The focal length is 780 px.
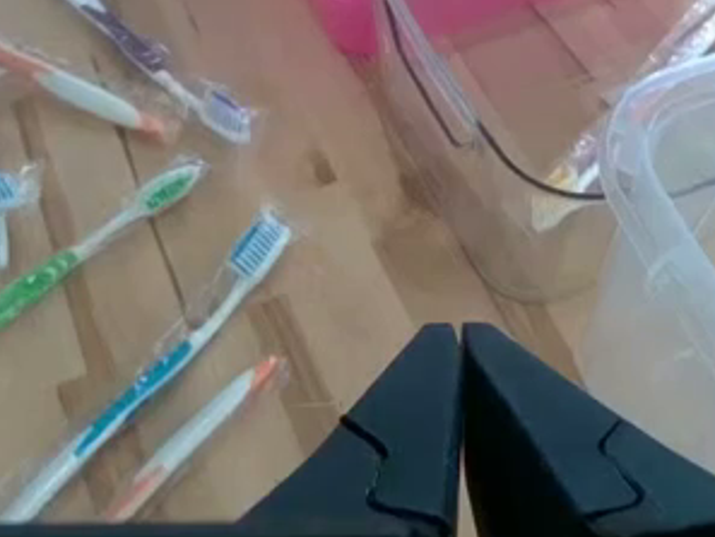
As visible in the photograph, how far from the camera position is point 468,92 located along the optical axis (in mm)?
394

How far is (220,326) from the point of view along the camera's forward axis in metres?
0.338

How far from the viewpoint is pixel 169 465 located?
1.013 ft

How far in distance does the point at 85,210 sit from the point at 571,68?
0.251m

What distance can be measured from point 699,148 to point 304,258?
17.8 cm

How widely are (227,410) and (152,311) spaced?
57mm

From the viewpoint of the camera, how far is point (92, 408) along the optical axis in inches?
12.72

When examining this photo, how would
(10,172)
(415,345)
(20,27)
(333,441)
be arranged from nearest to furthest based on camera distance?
1. (333,441)
2. (415,345)
3. (10,172)
4. (20,27)

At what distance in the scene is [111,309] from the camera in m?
0.343

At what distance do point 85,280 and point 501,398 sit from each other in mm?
298

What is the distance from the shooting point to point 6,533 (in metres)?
0.036

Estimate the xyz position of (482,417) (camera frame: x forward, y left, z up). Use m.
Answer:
(0.090, -0.015, -0.017)

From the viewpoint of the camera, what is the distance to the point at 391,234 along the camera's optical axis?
358 mm

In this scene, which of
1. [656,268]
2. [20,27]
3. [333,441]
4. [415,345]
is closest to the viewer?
[333,441]

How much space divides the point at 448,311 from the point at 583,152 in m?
0.106

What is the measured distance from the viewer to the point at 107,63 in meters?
0.405

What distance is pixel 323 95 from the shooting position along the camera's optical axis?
395mm

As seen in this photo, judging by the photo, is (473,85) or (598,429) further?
(473,85)

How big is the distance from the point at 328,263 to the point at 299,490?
11.33 inches

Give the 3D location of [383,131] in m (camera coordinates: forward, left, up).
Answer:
(0.384, -0.014, 0.068)

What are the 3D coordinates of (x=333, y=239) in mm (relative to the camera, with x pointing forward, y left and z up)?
(357, 10, 13)

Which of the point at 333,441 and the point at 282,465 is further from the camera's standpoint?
the point at 282,465

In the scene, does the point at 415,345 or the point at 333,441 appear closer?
the point at 333,441
